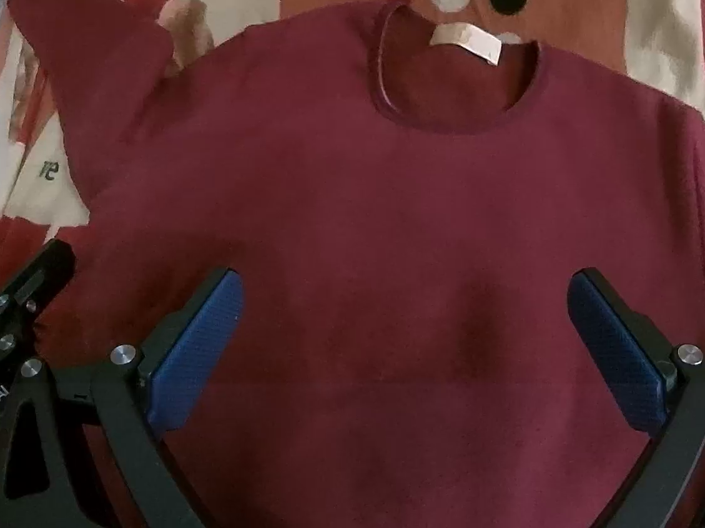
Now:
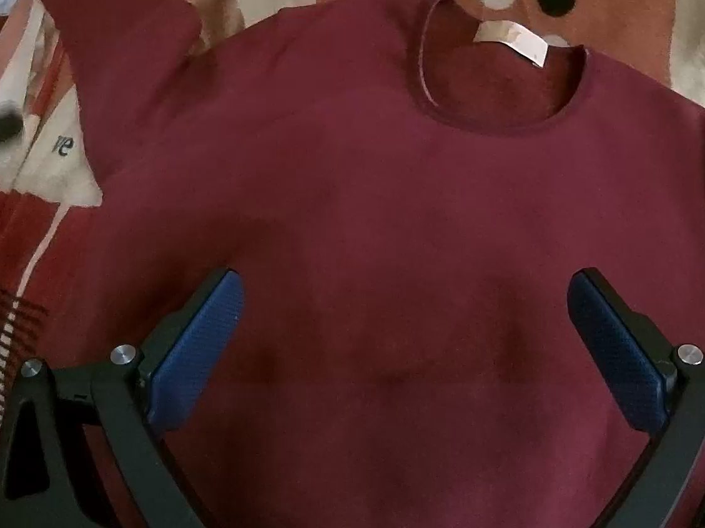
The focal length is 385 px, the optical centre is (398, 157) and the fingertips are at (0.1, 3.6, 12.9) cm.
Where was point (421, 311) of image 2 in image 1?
[396, 309]
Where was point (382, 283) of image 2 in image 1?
[358, 283]
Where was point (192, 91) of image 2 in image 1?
[170, 110]
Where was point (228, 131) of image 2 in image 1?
[205, 146]
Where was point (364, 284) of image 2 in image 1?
[342, 284]
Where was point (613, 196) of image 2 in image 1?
[571, 184]
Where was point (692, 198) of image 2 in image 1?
[650, 180]
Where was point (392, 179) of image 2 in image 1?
[359, 182]
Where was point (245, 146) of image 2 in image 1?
[221, 159]
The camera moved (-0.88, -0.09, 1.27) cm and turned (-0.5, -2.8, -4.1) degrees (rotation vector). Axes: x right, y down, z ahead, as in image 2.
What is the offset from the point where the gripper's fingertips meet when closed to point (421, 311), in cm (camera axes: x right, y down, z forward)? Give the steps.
In image 1: (396, 309)
Lens distortion: too large to triangulate
Depth by eye ≈ 13.6 cm
Right of the camera ≈ 0.9 cm
Down from the camera ≈ 5.8 cm
Offset = (right, down, depth) − fingertips = (0.9, 5.8, 13.6) − (0.1, 3.6, 12.9) = (0.8, 2.2, 0.7) cm
If I closed now, would that point be between the fingertips? no
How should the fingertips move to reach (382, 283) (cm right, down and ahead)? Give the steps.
In image 1: (358, 283)
Lens distortion: too large to triangulate
Depth by eye ≈ 14.4 cm
Right of the camera ≈ -0.6 cm
Down from the camera ≈ 4.9 cm
Offset = (right, down, depth) − fingertips = (-0.6, 4.9, 14.4) − (0.1, 3.6, 12.9) = (-0.7, 1.3, 1.5) cm
If I closed now, would that point be between the fingertips? maybe
